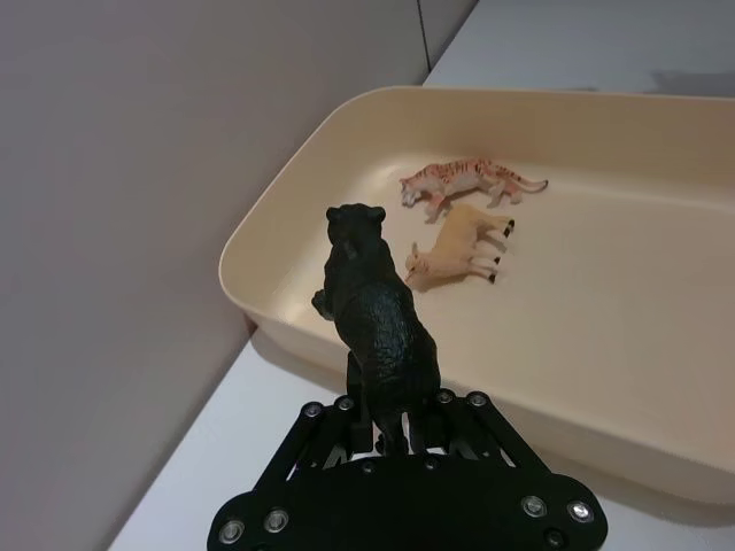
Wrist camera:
What distance is there between the black panther toy at (373, 311) and the surface at (71, 413)?
[A] 7.8 centimetres
[B] 12.1 centimetres
[C] 5.0 centimetres
[D] 18.8 centimetres
-> [D] 18.8 centimetres
What's the as-the-crow-flies distance from the surface at (647, 185) to the surface at (53, 274)?
[A] 18.9 centimetres
[B] 39.9 centimetres
[C] 8.9 centimetres
[D] 4.2 centimetres
-> [B] 39.9 centimetres
depth of the black panther toy at (373, 311)
[A] 15.3 centimetres
[B] 9.4 centimetres
[C] 40.4 centimetres
[D] 24.9 centimetres
-> [A] 15.3 centimetres
